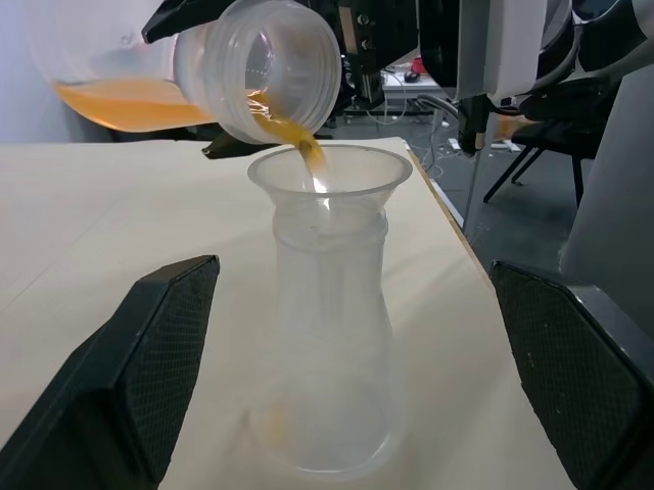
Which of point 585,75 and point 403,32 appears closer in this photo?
point 403,32

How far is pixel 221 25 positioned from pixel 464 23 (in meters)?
0.086

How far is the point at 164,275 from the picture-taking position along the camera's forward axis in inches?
3.12

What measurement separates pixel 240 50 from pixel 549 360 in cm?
14.0

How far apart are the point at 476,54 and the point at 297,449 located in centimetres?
17.8

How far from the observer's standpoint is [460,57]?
0.426 ft

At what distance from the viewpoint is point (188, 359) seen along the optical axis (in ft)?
0.258

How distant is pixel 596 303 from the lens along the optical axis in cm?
6.9

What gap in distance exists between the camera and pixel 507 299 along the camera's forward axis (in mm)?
94

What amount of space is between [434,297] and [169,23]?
0.756ft

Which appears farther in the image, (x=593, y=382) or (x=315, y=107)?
(x=315, y=107)

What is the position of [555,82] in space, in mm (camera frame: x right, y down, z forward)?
(163, -117, 283)

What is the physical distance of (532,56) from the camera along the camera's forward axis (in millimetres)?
121

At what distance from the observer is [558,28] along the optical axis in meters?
0.251

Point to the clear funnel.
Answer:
[329, 173]

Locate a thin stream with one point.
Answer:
(295,138)

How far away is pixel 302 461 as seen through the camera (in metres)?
0.180

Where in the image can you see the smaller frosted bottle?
[333, 357]

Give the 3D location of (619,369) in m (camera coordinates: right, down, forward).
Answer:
(0.044, 0.019, 0.059)

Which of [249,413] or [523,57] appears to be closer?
[523,57]
